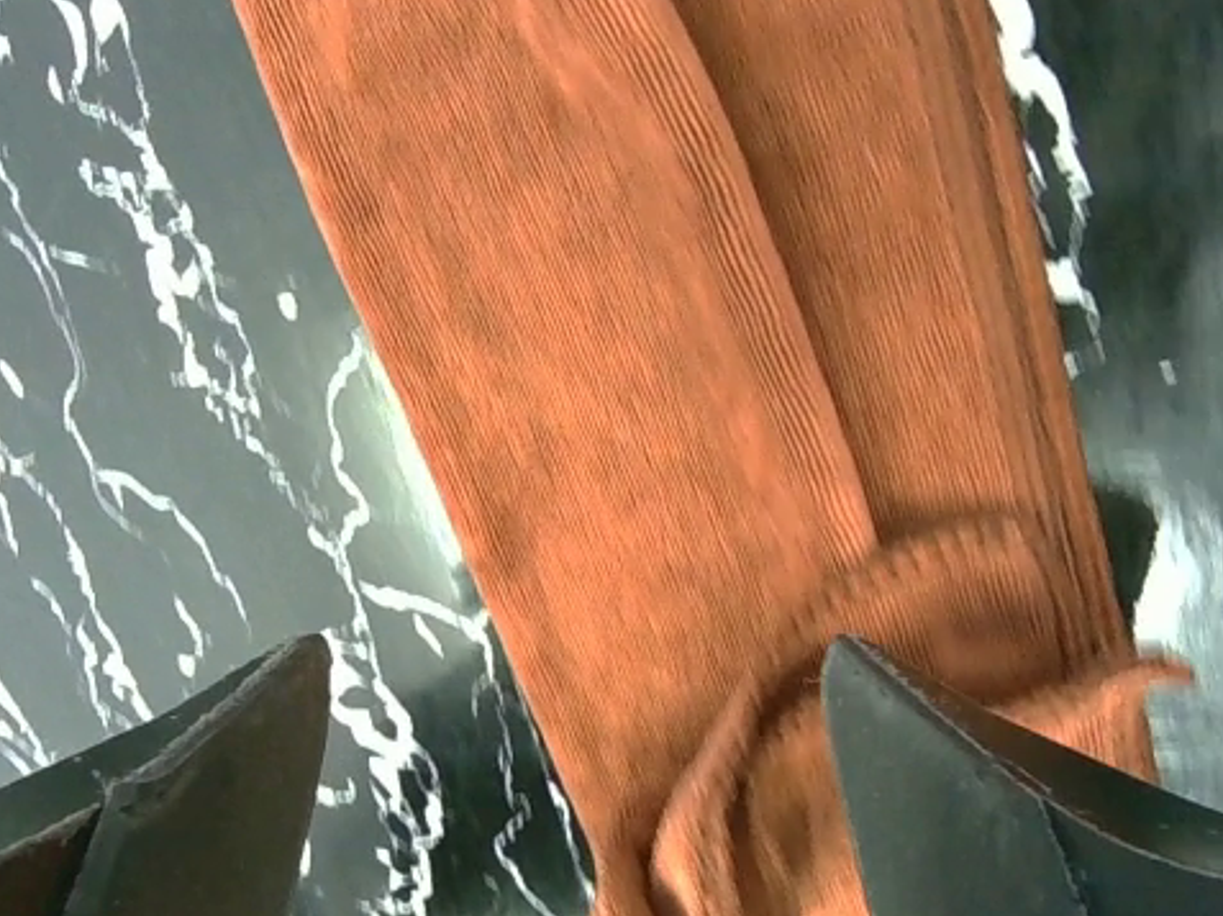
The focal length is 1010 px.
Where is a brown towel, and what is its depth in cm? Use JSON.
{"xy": [662, 175], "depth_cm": 17.5}
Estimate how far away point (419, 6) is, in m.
0.186
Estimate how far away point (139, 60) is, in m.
0.223
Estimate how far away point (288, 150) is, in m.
0.219
